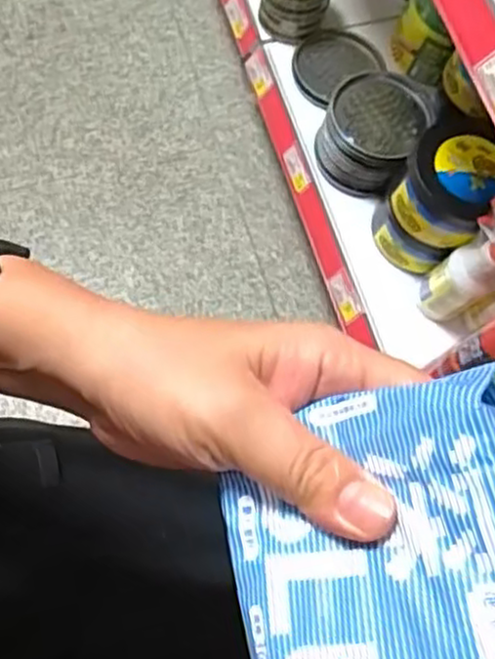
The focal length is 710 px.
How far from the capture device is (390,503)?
0.212 metres

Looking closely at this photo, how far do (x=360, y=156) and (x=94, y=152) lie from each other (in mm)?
431

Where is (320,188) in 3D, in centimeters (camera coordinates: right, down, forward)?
(10.1, -20.5, 106.8)

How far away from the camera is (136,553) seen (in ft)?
1.482

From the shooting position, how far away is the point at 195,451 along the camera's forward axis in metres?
0.224

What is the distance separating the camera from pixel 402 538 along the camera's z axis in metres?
0.211

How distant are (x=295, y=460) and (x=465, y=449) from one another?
0.158ft

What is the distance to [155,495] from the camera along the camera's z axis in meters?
0.474

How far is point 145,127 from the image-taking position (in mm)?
1179

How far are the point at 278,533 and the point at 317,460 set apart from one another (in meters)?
0.030

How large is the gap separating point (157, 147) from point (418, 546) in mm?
1045

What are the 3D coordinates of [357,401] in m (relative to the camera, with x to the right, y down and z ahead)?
(0.033, 0.023, 0.229)

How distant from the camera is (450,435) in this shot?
0.204 m

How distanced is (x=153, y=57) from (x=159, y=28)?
0.057 meters

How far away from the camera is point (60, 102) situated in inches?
45.56

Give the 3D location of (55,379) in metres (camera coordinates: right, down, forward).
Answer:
(-0.071, 0.018, 0.255)

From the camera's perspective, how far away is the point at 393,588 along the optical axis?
0.208 metres
